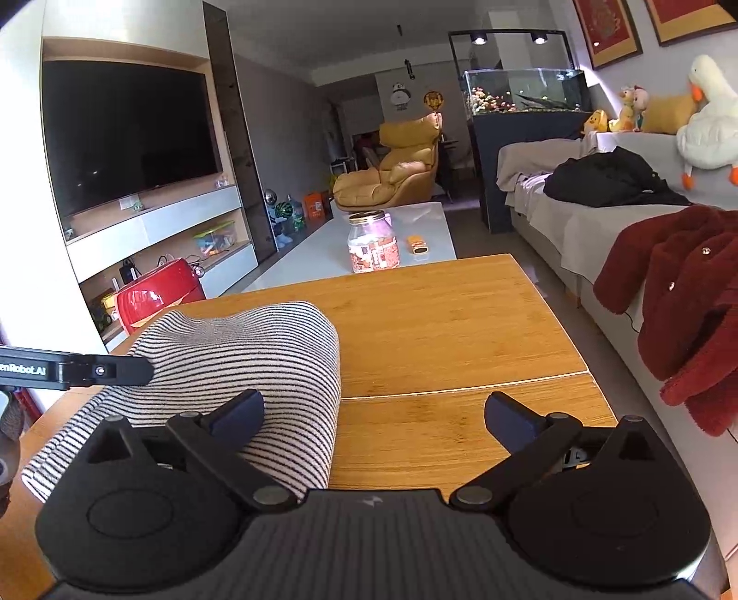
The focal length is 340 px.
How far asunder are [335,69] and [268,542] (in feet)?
20.649

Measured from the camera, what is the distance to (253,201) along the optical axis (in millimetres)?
2971

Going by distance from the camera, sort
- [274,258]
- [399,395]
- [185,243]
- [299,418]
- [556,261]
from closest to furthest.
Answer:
[299,418] < [399,395] < [556,261] < [185,243] < [274,258]

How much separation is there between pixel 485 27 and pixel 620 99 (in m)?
2.675

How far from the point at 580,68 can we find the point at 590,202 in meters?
1.934

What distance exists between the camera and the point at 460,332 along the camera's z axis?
293 millimetres

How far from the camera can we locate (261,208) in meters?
3.074

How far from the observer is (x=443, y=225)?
1182 mm

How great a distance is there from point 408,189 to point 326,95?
4434mm

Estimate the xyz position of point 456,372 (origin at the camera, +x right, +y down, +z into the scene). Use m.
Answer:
(0.061, 0.043, 0.244)

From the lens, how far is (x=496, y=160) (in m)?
2.175

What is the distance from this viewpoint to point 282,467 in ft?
0.370

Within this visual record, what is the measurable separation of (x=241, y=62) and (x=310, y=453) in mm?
4291

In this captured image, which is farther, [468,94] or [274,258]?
[274,258]

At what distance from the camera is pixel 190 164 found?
2187mm

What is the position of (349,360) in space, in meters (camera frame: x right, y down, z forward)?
(-0.020, 0.040, 0.288)

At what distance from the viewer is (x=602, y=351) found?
943 millimetres

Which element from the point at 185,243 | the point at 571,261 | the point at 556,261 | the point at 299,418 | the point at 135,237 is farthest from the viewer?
the point at 185,243

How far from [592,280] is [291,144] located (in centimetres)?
435.8

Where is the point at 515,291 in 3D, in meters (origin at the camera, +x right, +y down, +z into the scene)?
(0.149, -0.022, 0.340)

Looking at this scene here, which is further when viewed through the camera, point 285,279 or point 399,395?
point 285,279

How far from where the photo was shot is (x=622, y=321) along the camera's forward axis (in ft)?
2.570

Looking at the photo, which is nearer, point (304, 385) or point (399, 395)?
point (304, 385)
